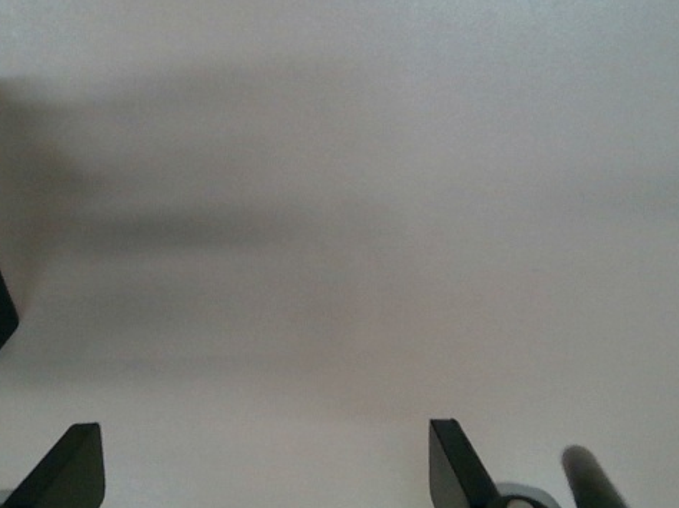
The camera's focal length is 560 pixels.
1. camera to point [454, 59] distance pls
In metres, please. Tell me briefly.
Its depth is about 0.40 m.
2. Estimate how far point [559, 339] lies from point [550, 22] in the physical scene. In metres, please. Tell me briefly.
roughly 0.26 m
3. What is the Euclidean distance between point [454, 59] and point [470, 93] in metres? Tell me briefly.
Best guess: 0.03 m.
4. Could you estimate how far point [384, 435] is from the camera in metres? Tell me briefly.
About 0.53 m.
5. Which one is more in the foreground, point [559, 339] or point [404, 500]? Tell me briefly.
Should be point [559, 339].
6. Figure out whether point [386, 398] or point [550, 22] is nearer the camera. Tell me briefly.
It looks like point [550, 22] is nearer.
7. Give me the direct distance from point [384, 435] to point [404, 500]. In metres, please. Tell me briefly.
0.08 m or so.
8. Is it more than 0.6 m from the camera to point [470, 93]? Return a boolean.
False
